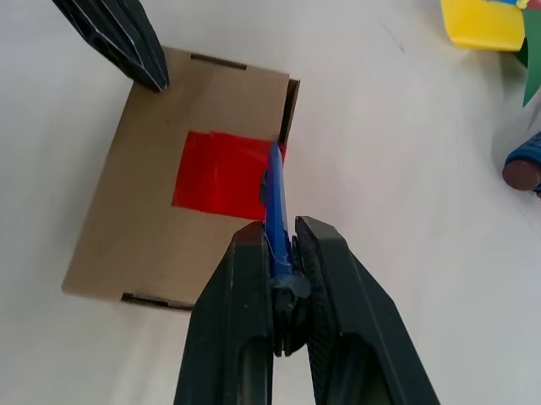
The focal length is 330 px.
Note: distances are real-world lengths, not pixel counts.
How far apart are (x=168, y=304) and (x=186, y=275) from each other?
0.015m

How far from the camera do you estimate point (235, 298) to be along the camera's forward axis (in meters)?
0.062

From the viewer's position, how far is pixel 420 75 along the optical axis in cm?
29.4

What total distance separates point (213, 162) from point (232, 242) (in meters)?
0.112

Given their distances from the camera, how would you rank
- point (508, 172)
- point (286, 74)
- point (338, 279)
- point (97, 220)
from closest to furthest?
point (338, 279) → point (97, 220) → point (286, 74) → point (508, 172)

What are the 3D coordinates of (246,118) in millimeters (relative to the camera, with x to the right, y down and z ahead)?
(-11, -49, 195)

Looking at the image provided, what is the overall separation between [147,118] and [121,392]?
0.159 meters

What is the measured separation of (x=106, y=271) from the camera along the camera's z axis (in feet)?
0.517

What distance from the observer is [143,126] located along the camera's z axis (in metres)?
0.182

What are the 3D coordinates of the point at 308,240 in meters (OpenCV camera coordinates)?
(0.011, 0.009, 0.081)

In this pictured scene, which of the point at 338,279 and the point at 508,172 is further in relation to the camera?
the point at 508,172

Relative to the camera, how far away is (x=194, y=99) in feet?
0.632

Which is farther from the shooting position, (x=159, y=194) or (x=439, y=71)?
(x=439, y=71)

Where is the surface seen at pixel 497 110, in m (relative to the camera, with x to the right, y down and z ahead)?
(0.209, -0.083, 0.295)

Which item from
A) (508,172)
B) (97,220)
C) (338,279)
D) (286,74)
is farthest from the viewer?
(508,172)

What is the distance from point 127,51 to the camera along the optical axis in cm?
16.5

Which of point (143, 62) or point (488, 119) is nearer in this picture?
point (143, 62)

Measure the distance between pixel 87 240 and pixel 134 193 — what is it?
0.031m

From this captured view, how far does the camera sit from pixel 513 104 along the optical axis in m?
0.300

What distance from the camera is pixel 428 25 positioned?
12.39 inches

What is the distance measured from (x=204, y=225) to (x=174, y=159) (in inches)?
1.57

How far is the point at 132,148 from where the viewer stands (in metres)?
0.178
